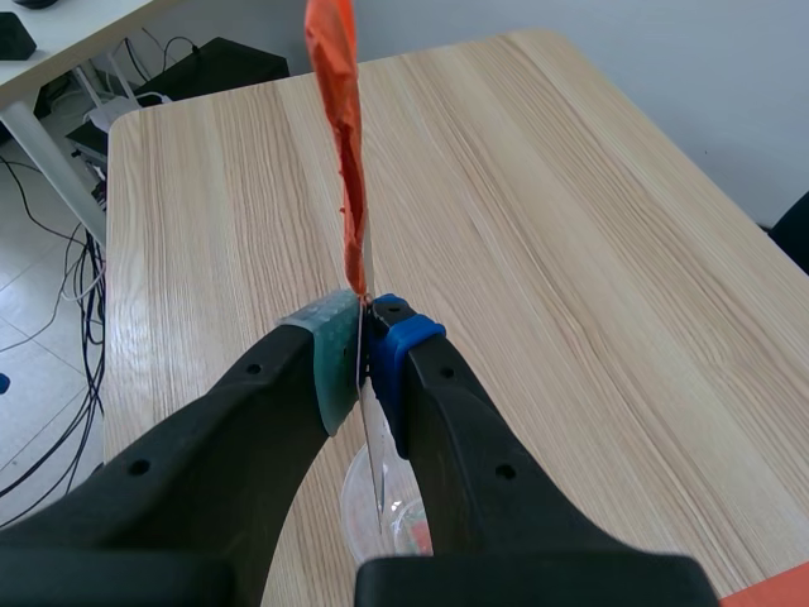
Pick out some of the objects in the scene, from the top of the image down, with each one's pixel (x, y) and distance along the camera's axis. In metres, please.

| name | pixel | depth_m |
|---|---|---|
| white desk | [67, 33] | 0.725 |
| clear plastic cup | [403, 530] | 0.326 |

